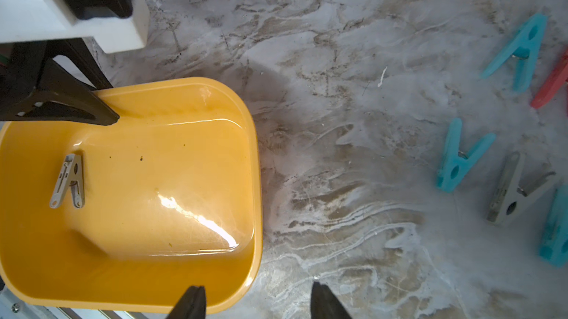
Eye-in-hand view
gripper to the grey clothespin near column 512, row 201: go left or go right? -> Right.
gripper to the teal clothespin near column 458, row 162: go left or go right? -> Right.
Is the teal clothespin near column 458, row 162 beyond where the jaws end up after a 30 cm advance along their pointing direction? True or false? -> False.
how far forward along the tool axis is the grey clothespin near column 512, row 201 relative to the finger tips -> 0.094 m.
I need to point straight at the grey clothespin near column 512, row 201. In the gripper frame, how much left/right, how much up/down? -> Right 0.192 m, down 0.024 m.
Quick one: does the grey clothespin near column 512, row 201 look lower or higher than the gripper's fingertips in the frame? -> Higher.
